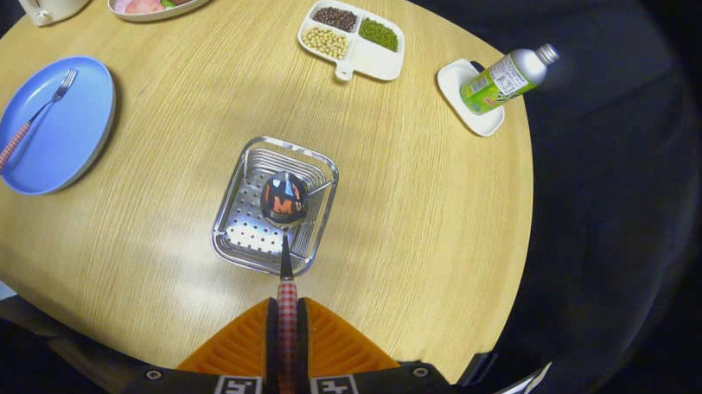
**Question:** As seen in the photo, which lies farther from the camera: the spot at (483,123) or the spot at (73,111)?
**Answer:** the spot at (483,123)

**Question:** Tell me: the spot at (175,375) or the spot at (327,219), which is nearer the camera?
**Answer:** the spot at (175,375)

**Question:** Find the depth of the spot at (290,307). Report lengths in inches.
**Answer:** 5.1 in

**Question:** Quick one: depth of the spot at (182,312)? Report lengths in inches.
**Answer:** 9.1 in

